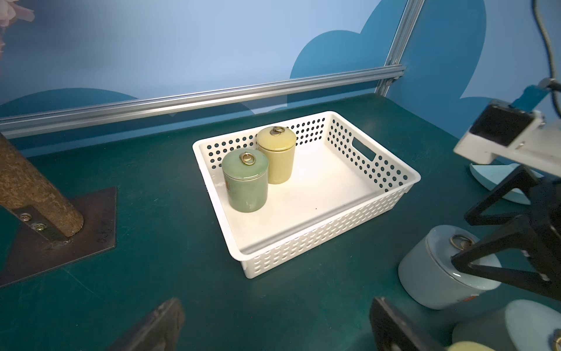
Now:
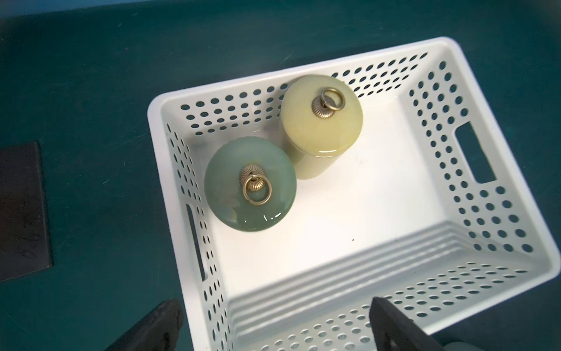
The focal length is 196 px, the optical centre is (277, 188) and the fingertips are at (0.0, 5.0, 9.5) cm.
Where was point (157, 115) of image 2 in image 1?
[197, 148]
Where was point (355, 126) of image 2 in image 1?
[292, 137]
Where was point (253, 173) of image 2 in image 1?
[246, 153]
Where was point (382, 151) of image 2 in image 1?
[321, 166]
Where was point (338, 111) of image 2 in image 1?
[282, 132]
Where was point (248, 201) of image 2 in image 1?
[244, 163]
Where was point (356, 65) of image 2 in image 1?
[290, 124]
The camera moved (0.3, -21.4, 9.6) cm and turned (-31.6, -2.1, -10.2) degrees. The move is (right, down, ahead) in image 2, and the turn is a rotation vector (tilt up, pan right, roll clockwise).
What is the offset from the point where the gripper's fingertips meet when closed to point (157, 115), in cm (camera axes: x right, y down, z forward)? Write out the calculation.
Match in image 1: (197, 148)
Lens distortion: small
With the camera's turn undone = (197, 148) rotated by (31.6, 2.1, 10.2) degrees = (201, -14)
Shift in y = -14 - 115 = -129 px
Pixels from centre = -14 - 188 = -202 px
Depth = (focal length * move down - pixels from centre * move ahead) / shift = (196 * (-21.4) - (-202) * 9.6) / (-129) = (-4194.4 - (-1939.2)) / (-129) = -2255.2 / (-129) = 17.5 cm
Right of the camera: about -10.7 cm
Down from the camera: about -6.0 cm
From the fingertips = (right, down, depth) - fingertips = (-10.7, -6.0, 17.5) - (0.0, 5.0, 9.5) = (-10.7, -11.0, 8.0) cm
If I closed now, would that point be between the fingertips? no
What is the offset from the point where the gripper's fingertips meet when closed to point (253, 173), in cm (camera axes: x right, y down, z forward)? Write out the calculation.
Match in image 1: (246, 153)
Lens distortion: small
With the camera's turn undone = (246, 153) rotated by (31.6, 2.1, 10.2) degrees = (265, 8)
Shift in y = 8 - 173 = -165 px
Pixels from centre = 8 - 188 = -180 px
Depth = (focal length * move down - pixels from centre * move ahead) / shift = (196 * (-21.4) - (-180) * 9.6) / (-165) = (-4194.4 - (-1728)) / (-165) = -2466.4 / (-165) = 14.9 cm
Right of the camera = (x - centre x) * depth / focal length = (253 - 277) * 14.9 / 196 = -1.8 cm
Down from the camera = (y - centre y) * depth / focal length = (173 - 188) * 14.9 / 196 = -1.1 cm
From the fingertips = (right, down, depth) - fingertips = (-1.8, -1.1, 14.9) - (0.0, 5.0, 9.5) = (-1.8, -6.1, 5.4) cm
If I closed now, would that point be between the fingertips? no
